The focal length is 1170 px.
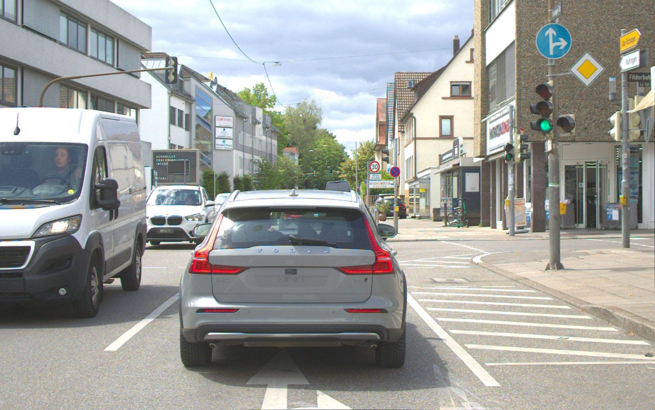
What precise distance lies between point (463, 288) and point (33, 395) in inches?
387

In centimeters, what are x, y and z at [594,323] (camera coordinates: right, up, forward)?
(304, -137, 1322)

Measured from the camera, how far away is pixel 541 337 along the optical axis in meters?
11.9

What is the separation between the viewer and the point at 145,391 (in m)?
8.77

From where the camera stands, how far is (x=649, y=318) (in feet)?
41.3

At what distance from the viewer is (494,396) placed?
28.3ft

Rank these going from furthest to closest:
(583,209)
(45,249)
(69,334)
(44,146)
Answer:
(583,209) > (44,146) > (45,249) > (69,334)

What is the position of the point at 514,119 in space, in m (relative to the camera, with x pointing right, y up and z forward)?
(6.68, 2.85, 41.19)

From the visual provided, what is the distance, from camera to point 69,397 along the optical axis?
27.7 feet

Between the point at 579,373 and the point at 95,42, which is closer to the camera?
the point at 579,373

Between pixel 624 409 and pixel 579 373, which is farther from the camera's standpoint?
pixel 579 373

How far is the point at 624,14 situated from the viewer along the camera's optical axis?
36.7 meters

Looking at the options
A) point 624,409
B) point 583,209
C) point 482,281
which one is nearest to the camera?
point 624,409

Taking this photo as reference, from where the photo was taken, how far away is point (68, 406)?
817 centimetres

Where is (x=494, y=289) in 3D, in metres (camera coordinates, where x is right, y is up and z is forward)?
(2.50, -1.30, 17.27)

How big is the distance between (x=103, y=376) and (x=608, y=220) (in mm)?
30092

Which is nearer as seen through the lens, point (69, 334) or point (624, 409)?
point (624, 409)

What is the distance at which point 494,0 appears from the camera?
46282 mm

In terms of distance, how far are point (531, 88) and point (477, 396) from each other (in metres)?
29.0

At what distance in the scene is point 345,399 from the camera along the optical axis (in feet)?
28.2

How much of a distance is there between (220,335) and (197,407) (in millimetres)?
605

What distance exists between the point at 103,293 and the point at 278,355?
16.4 ft

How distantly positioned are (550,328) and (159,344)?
429 cm
